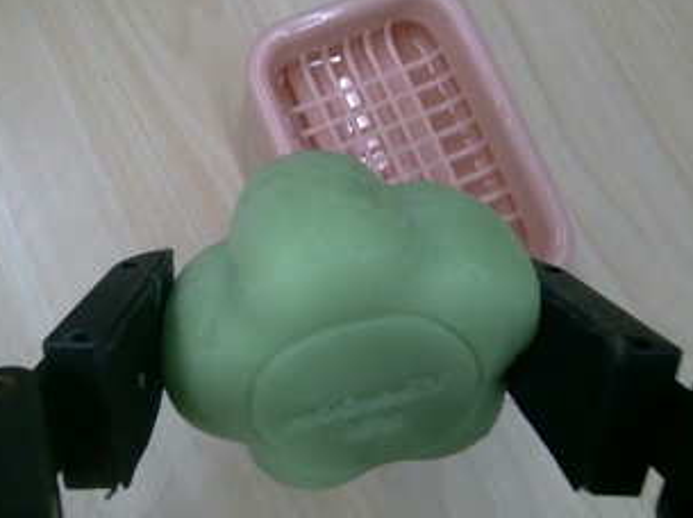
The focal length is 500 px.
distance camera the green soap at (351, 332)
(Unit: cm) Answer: 6.8cm.
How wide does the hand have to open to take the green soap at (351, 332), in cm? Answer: 5.6cm.
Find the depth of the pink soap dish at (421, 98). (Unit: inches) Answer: 7.4in.
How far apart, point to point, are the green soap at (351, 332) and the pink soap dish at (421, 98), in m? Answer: 0.144m.
